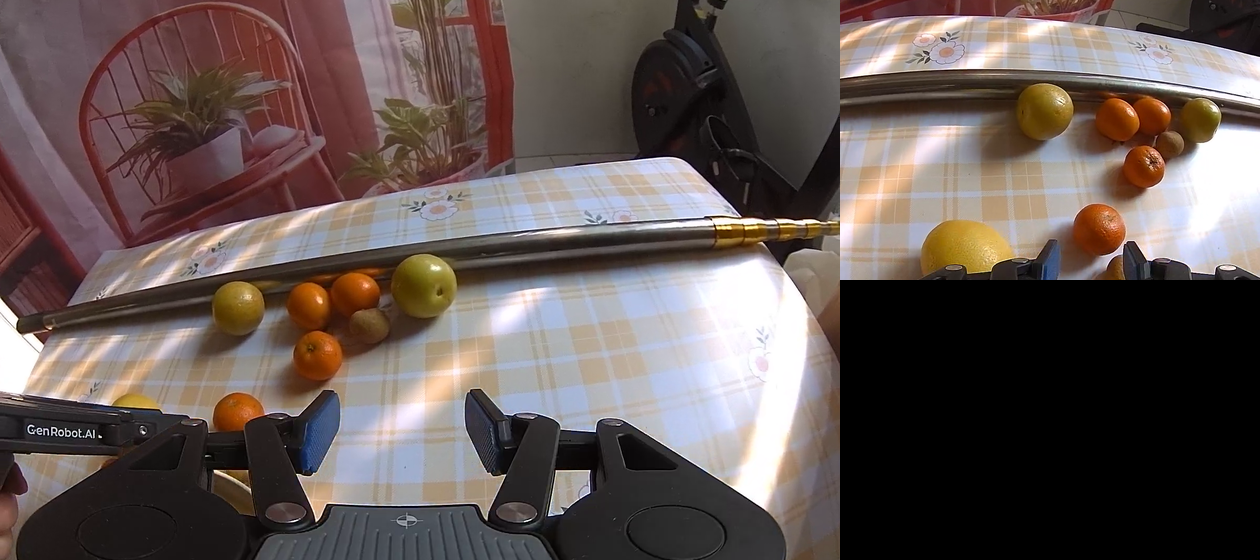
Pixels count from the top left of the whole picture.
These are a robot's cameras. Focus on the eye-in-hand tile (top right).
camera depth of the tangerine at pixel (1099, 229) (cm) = 20.3
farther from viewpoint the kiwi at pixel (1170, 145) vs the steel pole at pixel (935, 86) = kiwi
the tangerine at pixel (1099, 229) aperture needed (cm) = 3.8
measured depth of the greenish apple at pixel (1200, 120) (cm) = 28.3
